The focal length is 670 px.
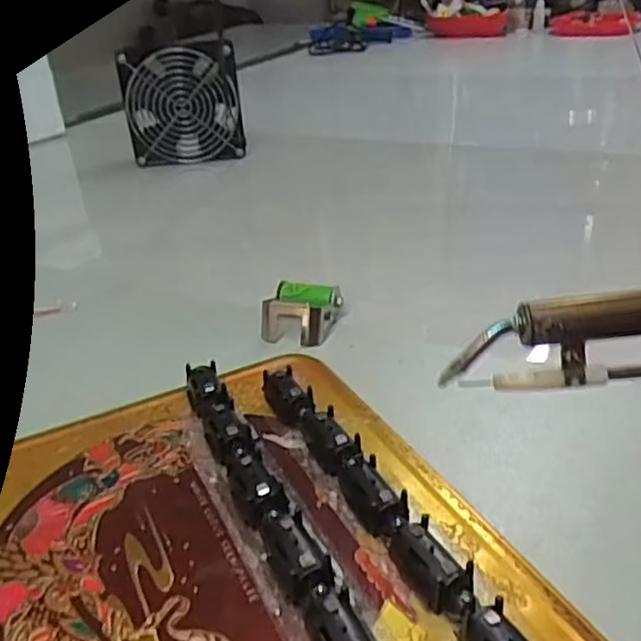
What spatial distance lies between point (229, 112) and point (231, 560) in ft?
1.938

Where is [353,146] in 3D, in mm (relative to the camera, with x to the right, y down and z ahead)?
(39, -202, 775)

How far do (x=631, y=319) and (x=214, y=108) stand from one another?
2.011 ft

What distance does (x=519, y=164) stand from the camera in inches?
28.17

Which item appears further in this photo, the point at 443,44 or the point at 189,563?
the point at 443,44

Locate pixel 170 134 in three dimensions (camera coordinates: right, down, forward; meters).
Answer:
(-0.162, -0.200, 0.718)

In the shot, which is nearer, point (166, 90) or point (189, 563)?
point (189, 563)

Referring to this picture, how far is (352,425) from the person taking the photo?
0.297m

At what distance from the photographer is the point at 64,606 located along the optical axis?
0.219 m

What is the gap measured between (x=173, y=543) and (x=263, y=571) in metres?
0.038

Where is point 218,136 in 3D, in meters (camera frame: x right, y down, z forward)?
(-0.112, -0.201, 0.727)

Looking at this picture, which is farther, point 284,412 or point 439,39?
point 439,39

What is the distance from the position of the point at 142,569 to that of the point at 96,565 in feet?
0.056

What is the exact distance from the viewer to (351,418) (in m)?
0.301

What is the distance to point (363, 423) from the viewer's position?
295 mm

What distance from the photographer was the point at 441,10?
1508 mm

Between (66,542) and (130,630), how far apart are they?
5.0 cm

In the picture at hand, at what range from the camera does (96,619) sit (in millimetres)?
214

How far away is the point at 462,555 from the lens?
0.230 metres

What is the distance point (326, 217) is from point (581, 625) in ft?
2.195

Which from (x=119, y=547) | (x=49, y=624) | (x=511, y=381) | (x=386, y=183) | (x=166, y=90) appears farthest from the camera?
(x=386, y=183)

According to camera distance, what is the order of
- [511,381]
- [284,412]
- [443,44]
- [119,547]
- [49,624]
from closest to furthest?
[511,381] → [49,624] → [119,547] → [284,412] → [443,44]

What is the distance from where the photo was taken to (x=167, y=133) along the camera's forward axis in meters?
0.716
